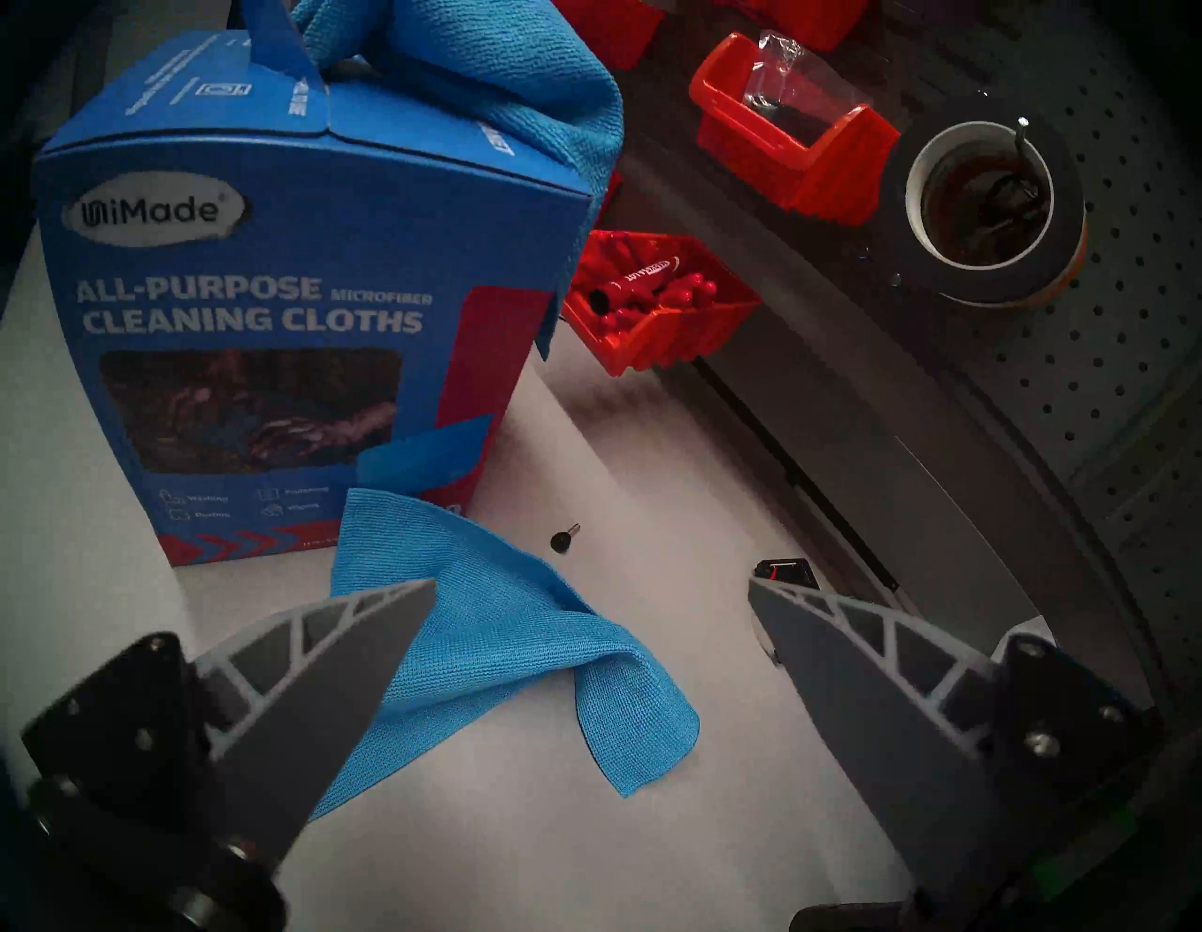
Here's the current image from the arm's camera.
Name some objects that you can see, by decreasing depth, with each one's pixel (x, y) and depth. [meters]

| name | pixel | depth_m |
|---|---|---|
| small black device | [795, 571] | 0.406 |
| red plastic bin | [618, 32] | 0.398 |
| red plastic bin | [664, 337] | 0.345 |
| red marker | [608, 295] | 0.318 |
| blue microfiber cloth | [501, 619] | 0.273 |
| red plastic bin | [836, 178] | 0.253 |
| clear plastic bag | [790, 86] | 0.249 |
| blue microfiber cloth | [517, 67] | 0.150 |
| blue cardboard box | [279, 288] | 0.136 |

